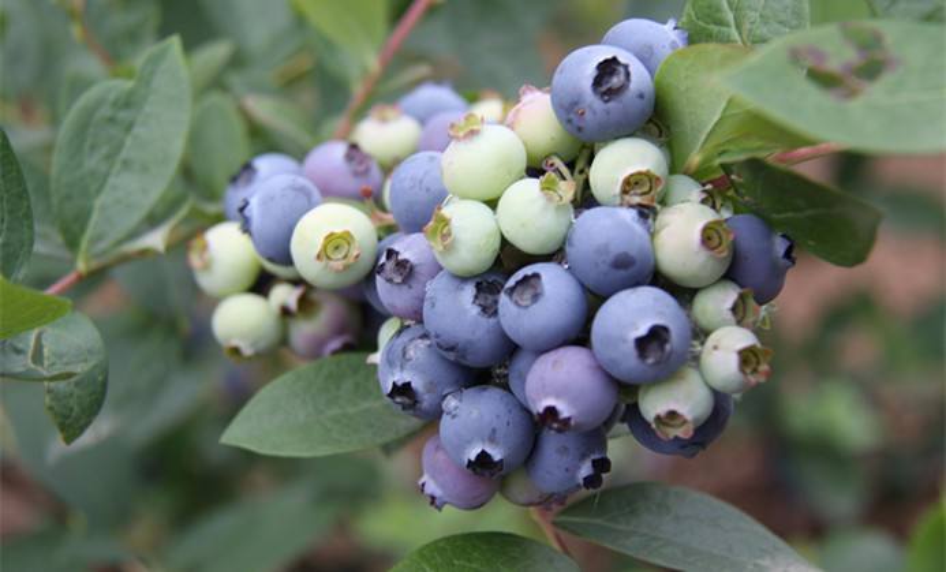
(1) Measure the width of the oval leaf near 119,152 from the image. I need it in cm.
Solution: 2.0 cm wide.
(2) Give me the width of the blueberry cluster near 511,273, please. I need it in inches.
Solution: The blueberry cluster near 511,273: about 3.0 in.
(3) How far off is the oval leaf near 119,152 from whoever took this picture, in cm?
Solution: Around 28.4 cm.
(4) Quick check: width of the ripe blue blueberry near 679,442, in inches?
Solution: Something like 0.5 in.
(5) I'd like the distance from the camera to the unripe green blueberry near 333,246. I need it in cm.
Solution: Roughly 24.1 cm.
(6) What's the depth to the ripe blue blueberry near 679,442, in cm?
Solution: I'd say 22.4 cm.
